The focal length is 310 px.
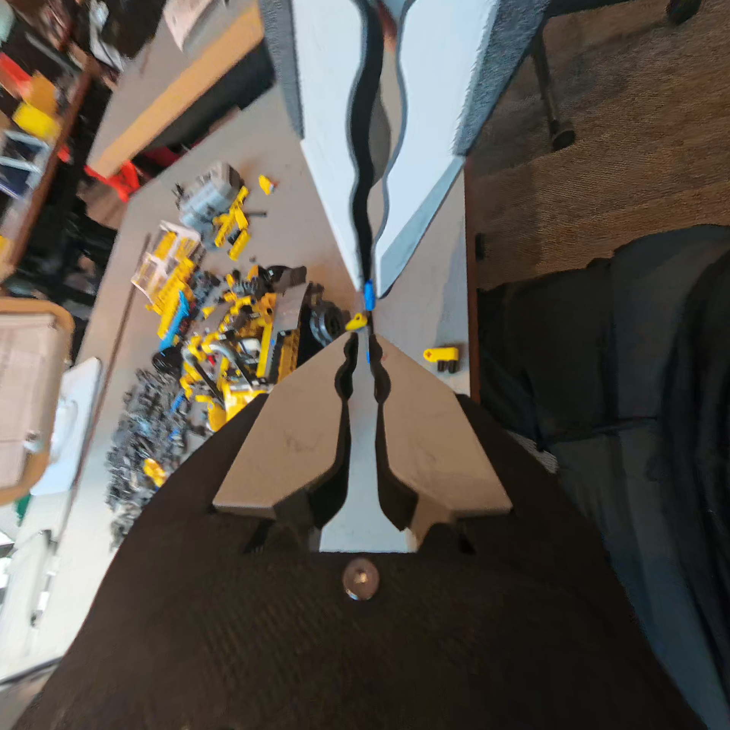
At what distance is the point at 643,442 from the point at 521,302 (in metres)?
0.167

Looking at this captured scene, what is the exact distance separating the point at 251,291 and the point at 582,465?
0.994 ft

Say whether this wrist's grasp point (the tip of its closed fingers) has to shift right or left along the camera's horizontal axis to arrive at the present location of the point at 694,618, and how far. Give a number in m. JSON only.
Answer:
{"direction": "right", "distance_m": 0.193}

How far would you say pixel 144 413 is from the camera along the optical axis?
39.7 centimetres

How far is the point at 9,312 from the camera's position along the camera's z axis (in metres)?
0.486

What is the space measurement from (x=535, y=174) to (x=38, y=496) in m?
1.407

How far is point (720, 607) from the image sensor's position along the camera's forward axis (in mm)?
171

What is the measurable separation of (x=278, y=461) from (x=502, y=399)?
0.315 meters

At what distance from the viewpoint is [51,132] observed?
1525 millimetres

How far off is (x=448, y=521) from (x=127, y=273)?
74.8 centimetres

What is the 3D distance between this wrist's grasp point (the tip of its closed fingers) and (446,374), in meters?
0.088

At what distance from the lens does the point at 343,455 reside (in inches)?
3.01

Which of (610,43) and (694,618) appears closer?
(694,618)

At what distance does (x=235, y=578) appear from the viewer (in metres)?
0.050

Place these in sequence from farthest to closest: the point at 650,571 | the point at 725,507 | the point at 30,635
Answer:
the point at 30,635 > the point at 650,571 > the point at 725,507

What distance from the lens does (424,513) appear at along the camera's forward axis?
0.067m

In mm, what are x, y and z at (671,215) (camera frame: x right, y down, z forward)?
(731, -357, 730)

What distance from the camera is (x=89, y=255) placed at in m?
2.247

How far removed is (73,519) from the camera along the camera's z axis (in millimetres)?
445

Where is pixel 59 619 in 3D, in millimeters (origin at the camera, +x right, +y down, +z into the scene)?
(-392, 328, 394)

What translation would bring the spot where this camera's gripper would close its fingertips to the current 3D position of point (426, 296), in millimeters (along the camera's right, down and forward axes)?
(48, -39, 88)

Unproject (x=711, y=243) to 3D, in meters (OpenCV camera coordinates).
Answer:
(0.275, -0.096, 0.243)

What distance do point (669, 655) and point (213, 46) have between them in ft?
2.527

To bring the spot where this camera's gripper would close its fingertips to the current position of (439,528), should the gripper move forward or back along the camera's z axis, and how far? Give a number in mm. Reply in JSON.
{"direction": "back", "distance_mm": 92}

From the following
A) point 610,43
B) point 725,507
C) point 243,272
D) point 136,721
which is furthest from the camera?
point 610,43

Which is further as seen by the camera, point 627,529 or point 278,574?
point 627,529

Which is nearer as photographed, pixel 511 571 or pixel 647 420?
pixel 511 571
